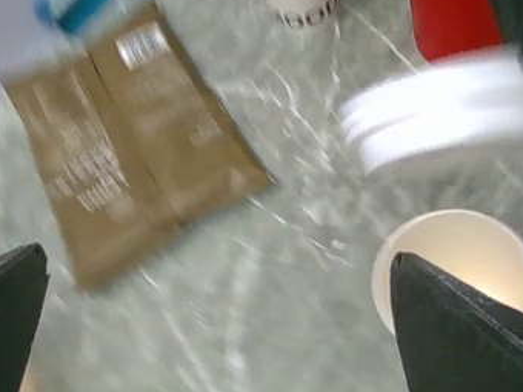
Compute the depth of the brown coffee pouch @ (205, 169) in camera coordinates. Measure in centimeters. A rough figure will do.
Maybe 53 cm.
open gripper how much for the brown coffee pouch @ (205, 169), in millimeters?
That'd be about 86 mm.
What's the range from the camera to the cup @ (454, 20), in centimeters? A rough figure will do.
Maybe 46 cm.
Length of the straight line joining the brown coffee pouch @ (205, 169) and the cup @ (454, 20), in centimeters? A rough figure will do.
Roughly 24 cm in a straight line.
